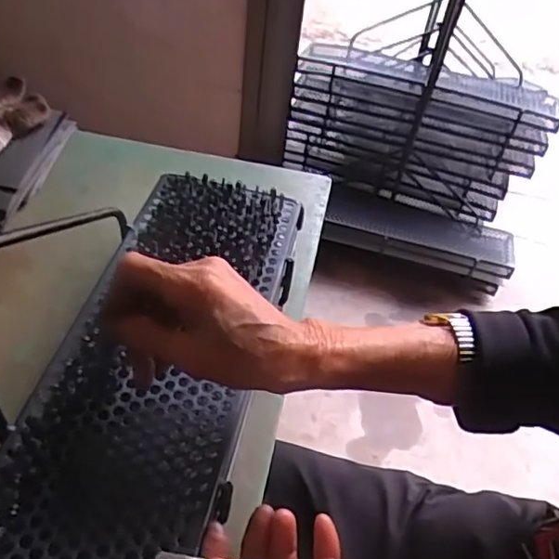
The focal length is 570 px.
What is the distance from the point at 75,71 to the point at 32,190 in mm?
1086

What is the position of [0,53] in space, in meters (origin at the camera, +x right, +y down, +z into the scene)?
(-0.824, -0.667, 1.674)

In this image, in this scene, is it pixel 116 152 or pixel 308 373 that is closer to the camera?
pixel 308 373

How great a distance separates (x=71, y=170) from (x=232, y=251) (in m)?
0.307

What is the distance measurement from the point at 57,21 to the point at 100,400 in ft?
4.912

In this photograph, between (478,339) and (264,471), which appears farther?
(264,471)

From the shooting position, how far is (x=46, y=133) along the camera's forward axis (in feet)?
2.145

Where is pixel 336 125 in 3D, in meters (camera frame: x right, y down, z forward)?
(0.152, -0.409, 1.545)

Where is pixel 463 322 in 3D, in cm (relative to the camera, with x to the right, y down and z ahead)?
(12.4, 2.9, 38.8)

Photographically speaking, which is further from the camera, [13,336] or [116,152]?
[116,152]

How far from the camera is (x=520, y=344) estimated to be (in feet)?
1.233

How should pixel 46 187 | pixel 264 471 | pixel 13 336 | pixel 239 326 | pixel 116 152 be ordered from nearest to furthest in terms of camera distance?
pixel 239 326
pixel 264 471
pixel 13 336
pixel 46 187
pixel 116 152

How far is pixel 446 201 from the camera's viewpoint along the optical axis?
1566 millimetres

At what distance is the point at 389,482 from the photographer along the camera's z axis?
516mm

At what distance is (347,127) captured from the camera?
152.0 cm

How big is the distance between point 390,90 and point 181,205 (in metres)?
1.046

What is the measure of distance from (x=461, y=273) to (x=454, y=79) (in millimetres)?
450

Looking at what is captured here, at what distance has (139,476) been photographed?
1.167 ft

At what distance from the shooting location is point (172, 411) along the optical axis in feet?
1.279

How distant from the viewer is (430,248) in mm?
1406

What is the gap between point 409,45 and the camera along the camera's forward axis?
1.518 metres

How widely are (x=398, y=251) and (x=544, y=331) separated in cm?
103.7

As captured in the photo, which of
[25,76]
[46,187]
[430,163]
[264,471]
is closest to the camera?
[264,471]
